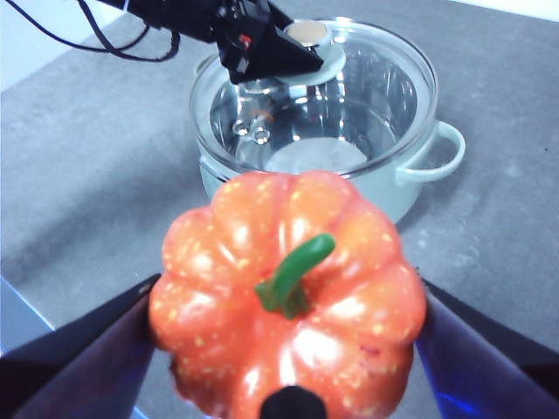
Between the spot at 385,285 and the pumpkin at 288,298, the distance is 0.02 metres.
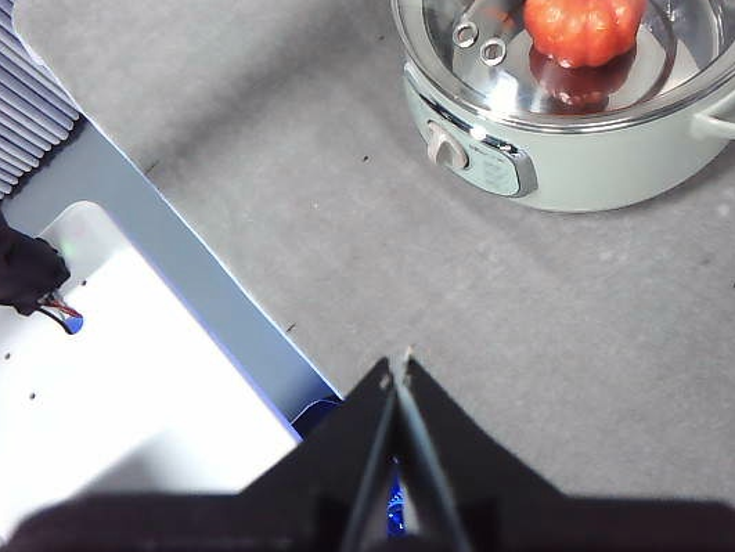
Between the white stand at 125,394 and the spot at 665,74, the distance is 0.50 metres.
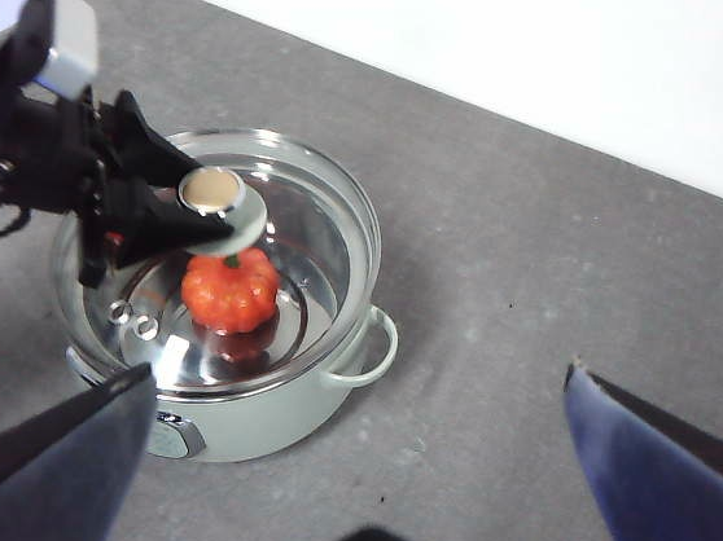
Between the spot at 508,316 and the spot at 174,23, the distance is 0.65 metres.
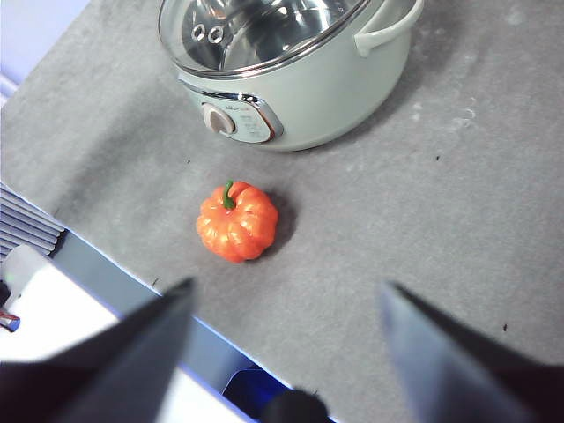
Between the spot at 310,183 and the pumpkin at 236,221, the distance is 0.10 metres.
